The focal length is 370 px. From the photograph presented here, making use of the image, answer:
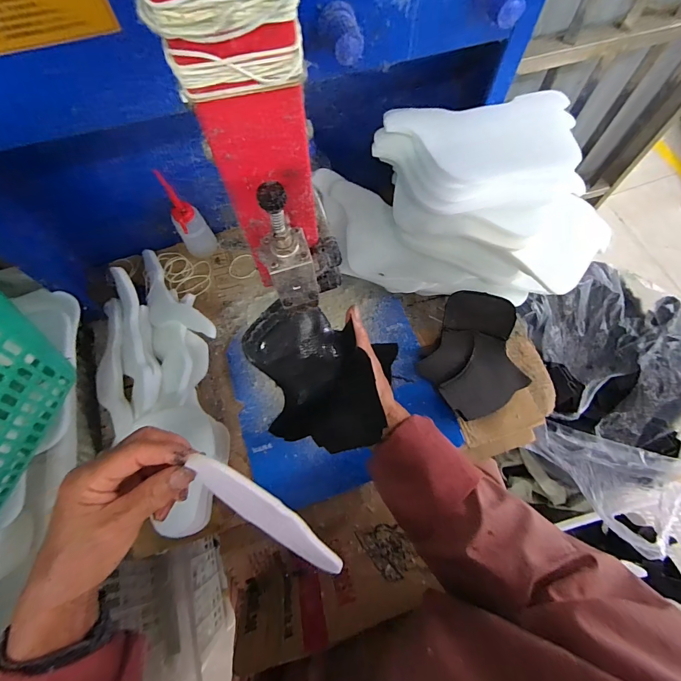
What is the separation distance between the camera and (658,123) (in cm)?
83.7

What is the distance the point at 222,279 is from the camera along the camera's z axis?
643 millimetres

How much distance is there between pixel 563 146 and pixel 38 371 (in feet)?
2.196

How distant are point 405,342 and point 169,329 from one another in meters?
0.367

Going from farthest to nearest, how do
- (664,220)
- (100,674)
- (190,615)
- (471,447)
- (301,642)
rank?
1. (664,220)
2. (190,615)
3. (471,447)
4. (301,642)
5. (100,674)

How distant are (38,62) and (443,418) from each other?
0.590 metres

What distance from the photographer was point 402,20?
0.364 m

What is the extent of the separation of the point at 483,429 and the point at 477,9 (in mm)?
497

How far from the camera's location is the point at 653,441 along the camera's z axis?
0.738 meters

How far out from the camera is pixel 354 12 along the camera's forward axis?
13.57 inches

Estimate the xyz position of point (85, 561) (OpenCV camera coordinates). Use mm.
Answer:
(-173, 150, 247)

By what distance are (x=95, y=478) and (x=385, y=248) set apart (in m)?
0.476

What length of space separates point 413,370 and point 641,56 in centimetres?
71.5

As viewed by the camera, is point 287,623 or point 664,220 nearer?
point 287,623

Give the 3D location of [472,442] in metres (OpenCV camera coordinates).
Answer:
(0.191, 0.147, 0.538)

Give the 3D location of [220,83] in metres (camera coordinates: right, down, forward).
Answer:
(-0.059, -0.126, 0.182)

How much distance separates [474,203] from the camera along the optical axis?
1.499ft

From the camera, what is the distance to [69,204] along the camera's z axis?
0.571 meters

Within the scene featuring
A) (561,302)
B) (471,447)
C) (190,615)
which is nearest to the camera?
(471,447)

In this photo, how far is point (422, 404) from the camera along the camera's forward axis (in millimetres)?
558

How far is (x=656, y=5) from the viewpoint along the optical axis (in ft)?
1.977

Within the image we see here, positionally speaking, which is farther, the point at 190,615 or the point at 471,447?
the point at 190,615
